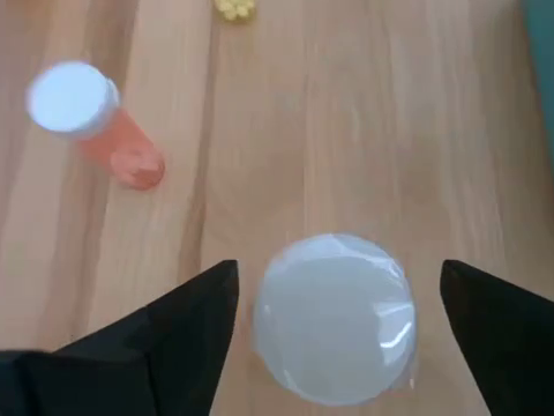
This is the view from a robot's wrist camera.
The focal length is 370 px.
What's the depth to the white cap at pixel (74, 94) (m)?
0.122 m
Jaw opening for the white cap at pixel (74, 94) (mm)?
28 mm
